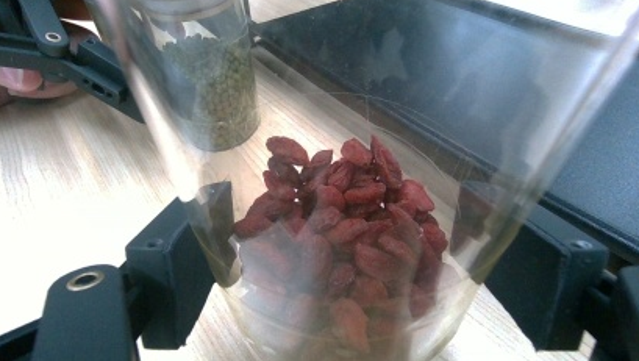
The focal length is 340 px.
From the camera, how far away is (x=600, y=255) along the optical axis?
6.2 centimetres

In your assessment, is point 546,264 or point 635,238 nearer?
point 546,264

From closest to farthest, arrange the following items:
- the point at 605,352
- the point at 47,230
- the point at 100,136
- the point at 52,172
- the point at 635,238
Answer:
1. the point at 605,352
2. the point at 635,238
3. the point at 47,230
4. the point at 52,172
5. the point at 100,136

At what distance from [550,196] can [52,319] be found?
156 millimetres

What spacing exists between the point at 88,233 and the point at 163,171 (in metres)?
0.045

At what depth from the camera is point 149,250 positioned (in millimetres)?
62

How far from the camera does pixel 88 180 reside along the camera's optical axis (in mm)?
172

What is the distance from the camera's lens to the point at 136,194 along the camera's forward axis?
16.5cm

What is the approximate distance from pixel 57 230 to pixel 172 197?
0.165 feet

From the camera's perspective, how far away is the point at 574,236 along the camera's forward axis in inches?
2.61

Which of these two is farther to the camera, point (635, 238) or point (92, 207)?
point (92, 207)

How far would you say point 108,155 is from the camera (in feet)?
0.612

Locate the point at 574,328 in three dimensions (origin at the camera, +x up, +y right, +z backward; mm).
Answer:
(-29, 49, -66)

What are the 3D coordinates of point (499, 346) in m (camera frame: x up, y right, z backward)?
(-0.055, 0.060, -0.113)

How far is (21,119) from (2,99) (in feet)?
0.086

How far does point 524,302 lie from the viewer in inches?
2.85

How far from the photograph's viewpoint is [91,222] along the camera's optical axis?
0.152 m

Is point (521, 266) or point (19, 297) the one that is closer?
point (521, 266)

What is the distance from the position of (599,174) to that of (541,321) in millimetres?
117

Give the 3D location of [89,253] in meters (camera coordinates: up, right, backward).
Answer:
(-0.031, -0.096, -0.140)

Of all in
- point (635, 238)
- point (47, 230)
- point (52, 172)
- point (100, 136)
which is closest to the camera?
point (635, 238)

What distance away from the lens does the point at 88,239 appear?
145 mm

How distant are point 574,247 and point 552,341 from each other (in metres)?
0.020
